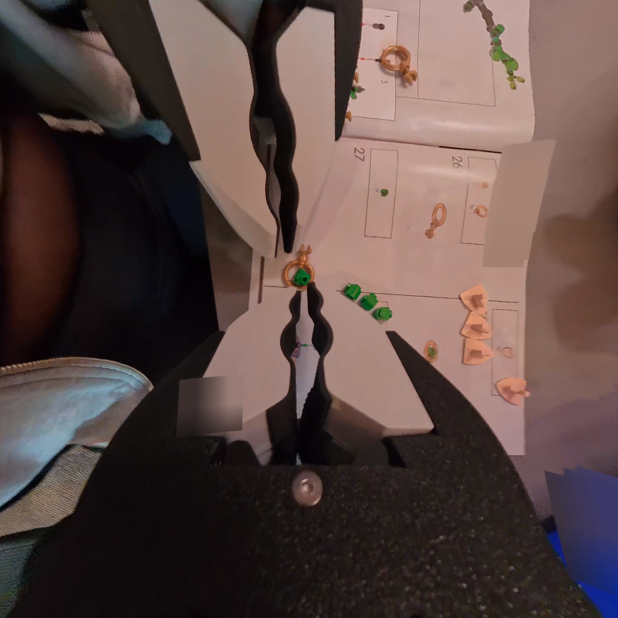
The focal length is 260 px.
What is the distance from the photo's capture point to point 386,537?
0.043m

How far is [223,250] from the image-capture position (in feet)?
0.513

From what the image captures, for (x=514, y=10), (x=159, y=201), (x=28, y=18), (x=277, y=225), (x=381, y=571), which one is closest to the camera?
(x=381, y=571)

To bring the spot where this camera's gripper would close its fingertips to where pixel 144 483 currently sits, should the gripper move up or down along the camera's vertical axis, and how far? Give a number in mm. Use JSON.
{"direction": "down", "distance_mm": 46}

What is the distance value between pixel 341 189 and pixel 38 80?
0.807ft

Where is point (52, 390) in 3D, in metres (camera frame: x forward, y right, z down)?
(0.156, -0.154, 0.049)

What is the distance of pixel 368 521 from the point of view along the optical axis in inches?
1.78

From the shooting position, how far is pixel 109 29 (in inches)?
2.76

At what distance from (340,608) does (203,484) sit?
29 mm

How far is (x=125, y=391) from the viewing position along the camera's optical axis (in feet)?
0.724

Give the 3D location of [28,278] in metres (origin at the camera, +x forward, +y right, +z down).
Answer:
(0.157, -0.170, -0.018)

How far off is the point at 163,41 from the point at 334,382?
0.367 feet

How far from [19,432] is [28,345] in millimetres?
51

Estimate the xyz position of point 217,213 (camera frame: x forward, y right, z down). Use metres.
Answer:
(0.157, -0.055, -0.058)

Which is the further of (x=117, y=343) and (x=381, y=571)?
(x=117, y=343)

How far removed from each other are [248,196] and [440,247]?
4.85 inches

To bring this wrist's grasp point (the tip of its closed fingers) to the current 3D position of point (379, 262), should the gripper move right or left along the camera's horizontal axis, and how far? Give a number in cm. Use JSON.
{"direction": "right", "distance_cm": 4.6}

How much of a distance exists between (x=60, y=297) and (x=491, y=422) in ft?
0.960

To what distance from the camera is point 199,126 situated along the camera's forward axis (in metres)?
0.089

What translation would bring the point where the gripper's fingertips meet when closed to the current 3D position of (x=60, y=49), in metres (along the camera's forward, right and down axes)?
(0.030, -0.164, -0.163)

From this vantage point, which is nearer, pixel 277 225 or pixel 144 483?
pixel 144 483

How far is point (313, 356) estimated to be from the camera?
15.6 cm

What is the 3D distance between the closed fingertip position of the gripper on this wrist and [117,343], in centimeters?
18.9

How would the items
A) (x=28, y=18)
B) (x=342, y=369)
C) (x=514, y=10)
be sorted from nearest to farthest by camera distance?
(x=342, y=369), (x=28, y=18), (x=514, y=10)

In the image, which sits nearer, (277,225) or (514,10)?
(277,225)

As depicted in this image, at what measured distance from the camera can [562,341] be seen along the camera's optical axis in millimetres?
168

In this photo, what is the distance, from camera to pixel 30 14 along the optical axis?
154mm
